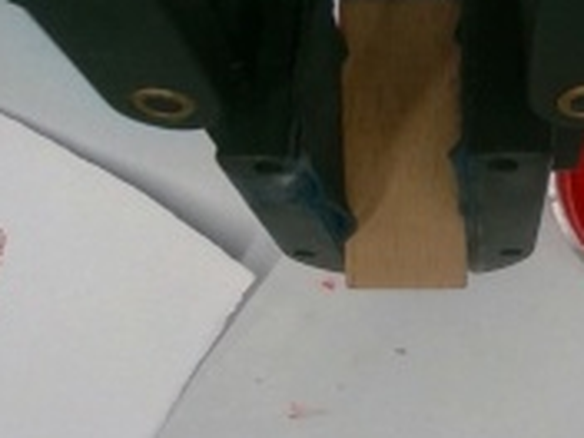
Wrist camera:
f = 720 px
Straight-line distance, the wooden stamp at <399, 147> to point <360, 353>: 12 centimetres.
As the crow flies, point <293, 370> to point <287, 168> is 14 centimetres.
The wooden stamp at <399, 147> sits 10 centimetres from the camera.
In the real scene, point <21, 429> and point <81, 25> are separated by 19 centimetres, point to point.
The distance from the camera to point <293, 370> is 22 centimetres.
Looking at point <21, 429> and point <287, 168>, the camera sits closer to point <287, 168>.
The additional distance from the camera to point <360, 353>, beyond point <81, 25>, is 14 centimetres.
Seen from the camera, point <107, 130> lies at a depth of 20 centimetres.
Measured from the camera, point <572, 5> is 6 centimetres away.
